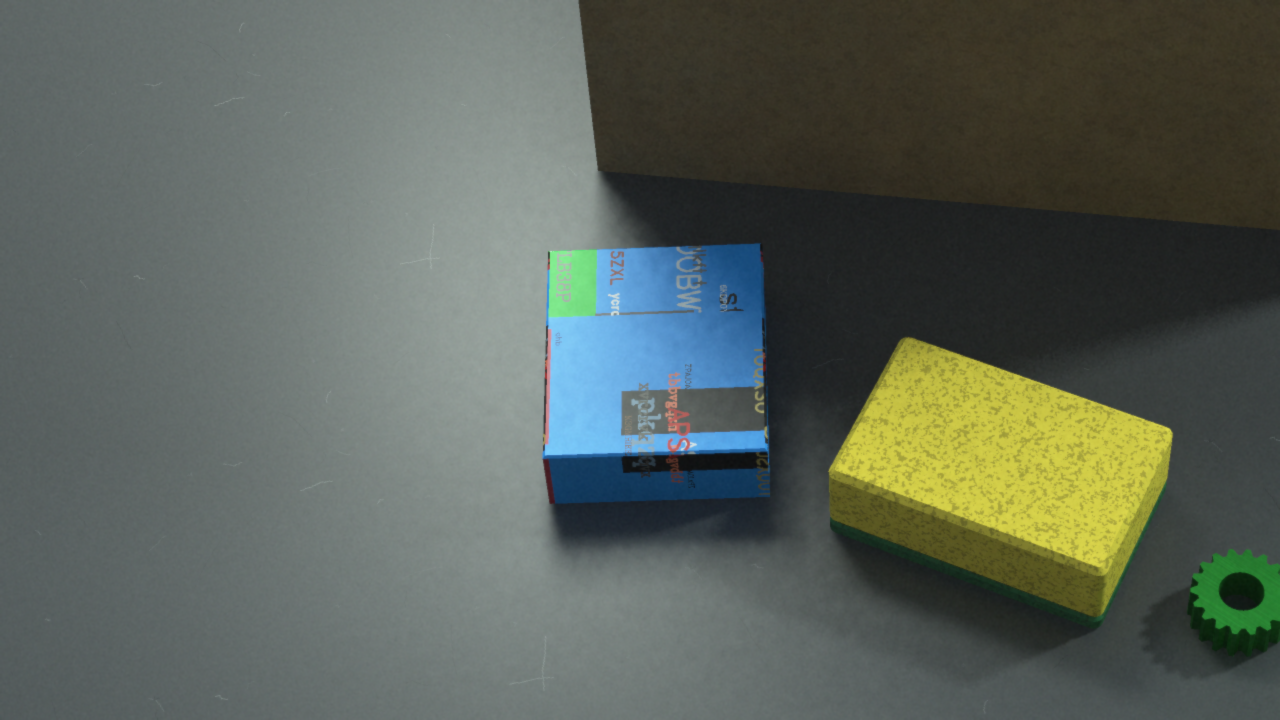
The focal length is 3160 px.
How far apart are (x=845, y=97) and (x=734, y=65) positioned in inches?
1.53

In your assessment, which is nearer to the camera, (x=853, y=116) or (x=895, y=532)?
(x=895, y=532)

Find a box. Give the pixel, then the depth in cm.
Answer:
[656,374], 102.5 cm

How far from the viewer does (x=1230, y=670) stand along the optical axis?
0.978 metres

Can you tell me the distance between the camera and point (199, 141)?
1.133 metres

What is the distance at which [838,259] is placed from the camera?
3.554 ft

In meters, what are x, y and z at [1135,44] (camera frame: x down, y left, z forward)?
(-0.101, -0.159, 1.017)

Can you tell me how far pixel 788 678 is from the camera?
0.986m

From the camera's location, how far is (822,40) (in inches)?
40.93

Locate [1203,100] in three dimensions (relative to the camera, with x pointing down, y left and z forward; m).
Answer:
(-0.085, -0.184, 1.033)

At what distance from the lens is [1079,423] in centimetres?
99.6

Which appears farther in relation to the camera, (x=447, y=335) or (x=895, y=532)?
(x=447, y=335)

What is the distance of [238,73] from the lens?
1152mm

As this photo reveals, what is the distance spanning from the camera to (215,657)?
100.4 cm

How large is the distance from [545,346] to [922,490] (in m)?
0.153

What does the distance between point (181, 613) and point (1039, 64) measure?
330 mm

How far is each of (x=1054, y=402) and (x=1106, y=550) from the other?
5.7cm
